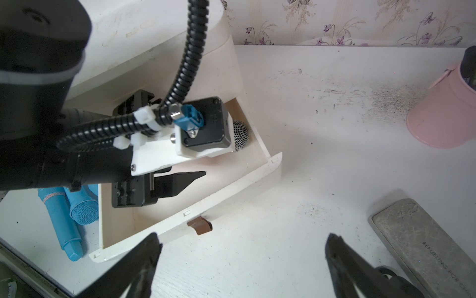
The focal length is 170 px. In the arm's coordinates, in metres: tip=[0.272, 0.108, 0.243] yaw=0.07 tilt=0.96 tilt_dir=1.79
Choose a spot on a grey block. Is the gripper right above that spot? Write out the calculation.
Grey block: pixel (435, 263)
Spot straight below the gripper: (267, 242)
Error right in the image ~ 0.224 m
Error up in the image ~ -0.021 m
Image right, in the arm's axes = (cos(yaw), sin(yaw)) = (cos(0.07), sin(0.07)) = (0.998, 0.070)
Image up, in the arm's axes = (-sin(yaw), cos(yaw)) = (-0.070, 0.998)
Move = error right * image right + error up * image up = 0.224 * (0.998, 0.070) + (-0.021) * (-0.070, 0.998) = (0.225, -0.005) m
Target = tip + move = (0.272, 0.108) + (0.225, -0.005) = (0.497, 0.103) m
Distance to move = sqrt(0.225**2 + (-0.005)**2) = 0.225 m
Lined up (within 0.02 m)? 0.225 >= 0.02, so no
